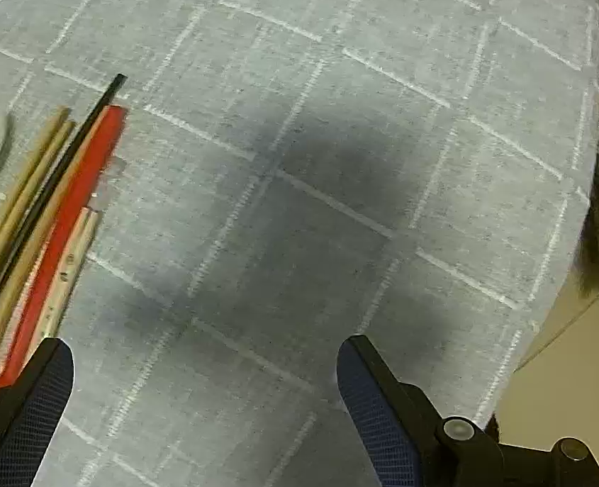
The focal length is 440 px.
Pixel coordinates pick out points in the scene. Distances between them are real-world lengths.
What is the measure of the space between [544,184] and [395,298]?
0.10 meters

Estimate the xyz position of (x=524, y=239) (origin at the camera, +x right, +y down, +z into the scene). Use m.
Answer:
(0.109, -0.001, 0.190)

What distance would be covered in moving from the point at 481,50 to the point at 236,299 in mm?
180

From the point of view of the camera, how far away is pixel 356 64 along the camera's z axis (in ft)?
0.66

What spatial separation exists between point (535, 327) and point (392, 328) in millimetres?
74

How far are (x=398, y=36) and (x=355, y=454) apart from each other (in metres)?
0.20

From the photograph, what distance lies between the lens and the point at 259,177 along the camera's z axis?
0.19m

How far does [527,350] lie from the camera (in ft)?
0.59

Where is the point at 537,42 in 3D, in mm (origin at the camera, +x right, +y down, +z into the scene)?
(145, -111, 208)

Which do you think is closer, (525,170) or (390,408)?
(390,408)

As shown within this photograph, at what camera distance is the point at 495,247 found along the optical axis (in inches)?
7.41

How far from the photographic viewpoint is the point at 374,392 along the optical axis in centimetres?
9.4

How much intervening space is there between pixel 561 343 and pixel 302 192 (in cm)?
43.9

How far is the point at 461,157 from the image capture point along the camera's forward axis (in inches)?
7.66

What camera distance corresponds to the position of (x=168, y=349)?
17.4cm

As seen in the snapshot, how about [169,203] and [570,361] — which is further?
[570,361]

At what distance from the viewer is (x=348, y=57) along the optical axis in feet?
0.66

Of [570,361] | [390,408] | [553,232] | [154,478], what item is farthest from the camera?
[570,361]

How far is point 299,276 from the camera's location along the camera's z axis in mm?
182

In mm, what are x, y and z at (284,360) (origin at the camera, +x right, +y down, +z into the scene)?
(-5, 48, 176)

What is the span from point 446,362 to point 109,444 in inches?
5.95

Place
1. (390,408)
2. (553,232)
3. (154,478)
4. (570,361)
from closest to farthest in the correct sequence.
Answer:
(390,408) → (154,478) → (553,232) → (570,361)

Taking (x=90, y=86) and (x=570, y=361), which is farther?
(x=570, y=361)
